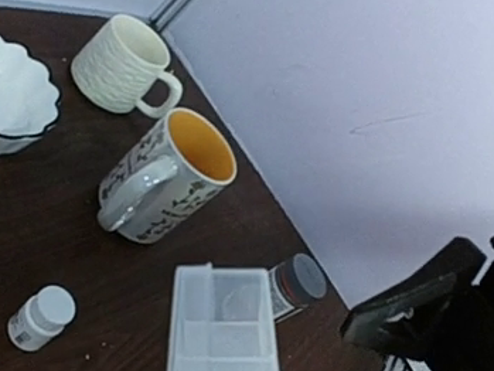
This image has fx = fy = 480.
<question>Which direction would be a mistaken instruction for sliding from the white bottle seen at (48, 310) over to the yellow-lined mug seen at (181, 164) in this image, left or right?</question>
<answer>Left</answer>
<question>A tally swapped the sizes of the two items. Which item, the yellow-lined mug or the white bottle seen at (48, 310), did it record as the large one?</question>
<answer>The white bottle</answer>
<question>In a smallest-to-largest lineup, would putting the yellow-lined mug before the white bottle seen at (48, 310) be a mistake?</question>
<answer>Yes</answer>
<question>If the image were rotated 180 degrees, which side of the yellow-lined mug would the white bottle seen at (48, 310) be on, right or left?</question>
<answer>Right</answer>
